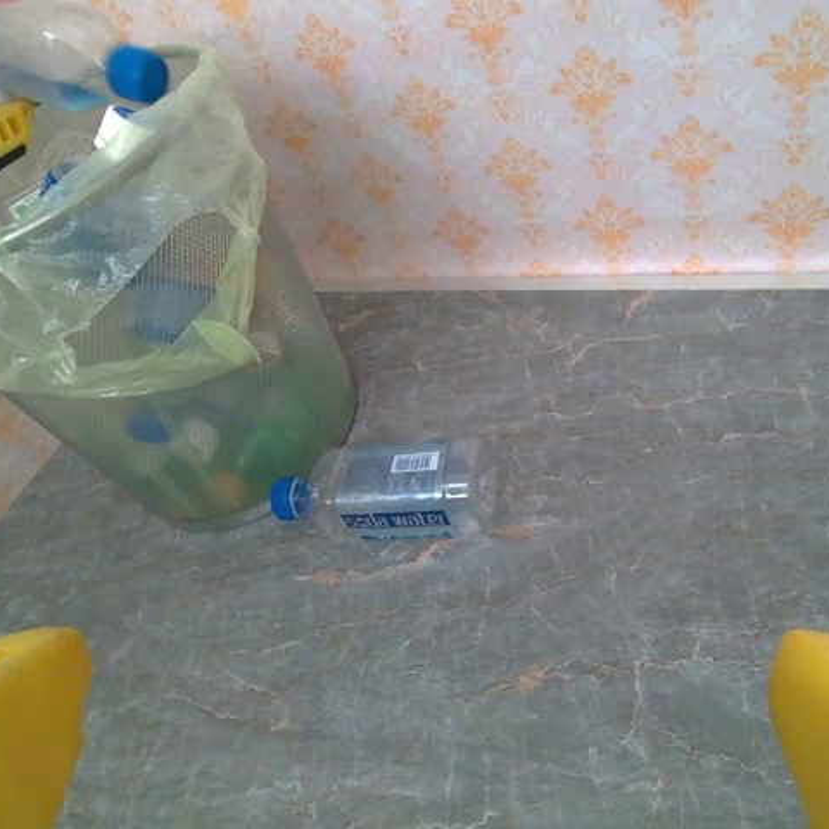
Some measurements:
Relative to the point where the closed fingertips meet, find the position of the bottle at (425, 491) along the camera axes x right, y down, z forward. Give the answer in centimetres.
(-0.3, 1.8, 34.0)
